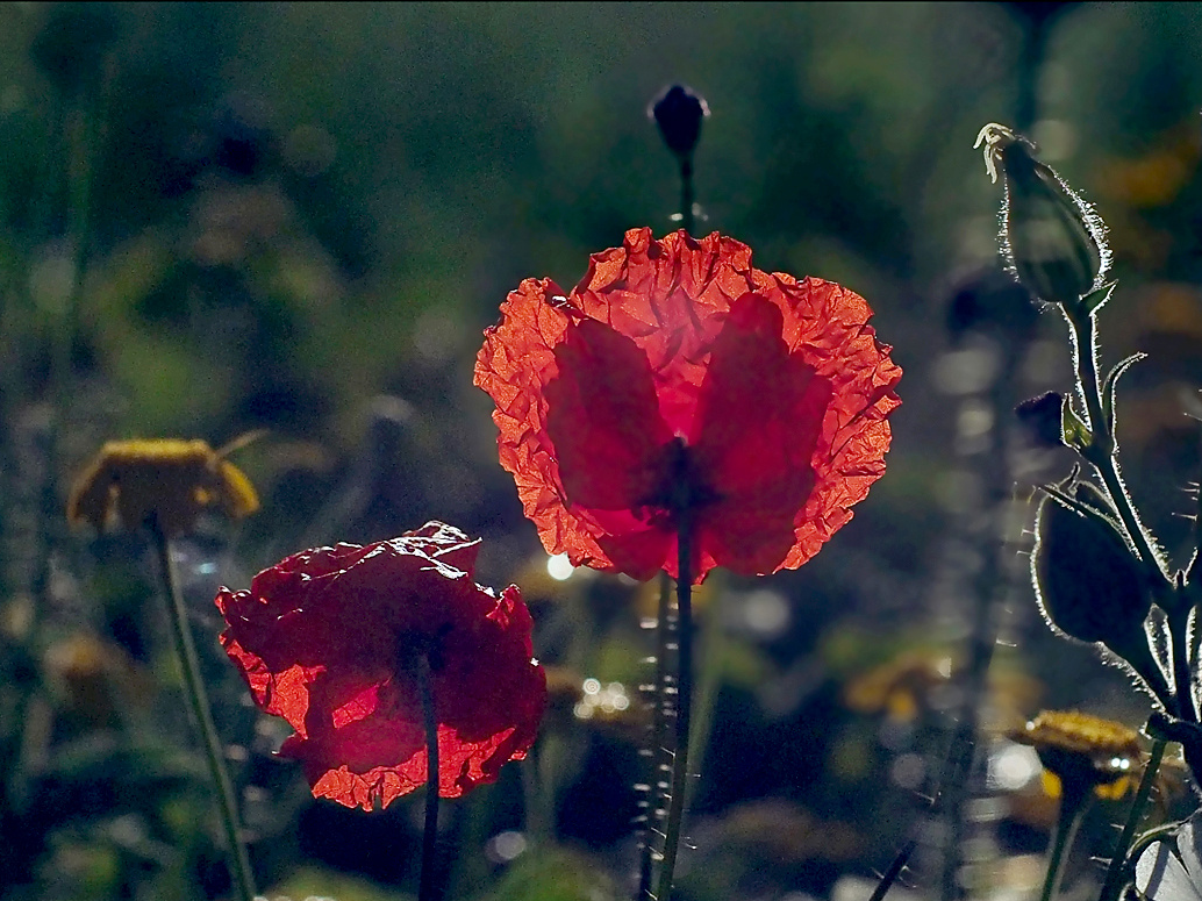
The width across the seed pod at (1090, 579) works out to 1.2 cm.
The estimated distance from the seed pod at (1090, 579) to the green plant stalk at (1124, 501) is 1.0 cm.
The overall length of the seed pod at (1090, 579) works out to 2.5 cm.
The estimated depth of the seed pod at (1090, 579) from the camera is 27.8 cm.
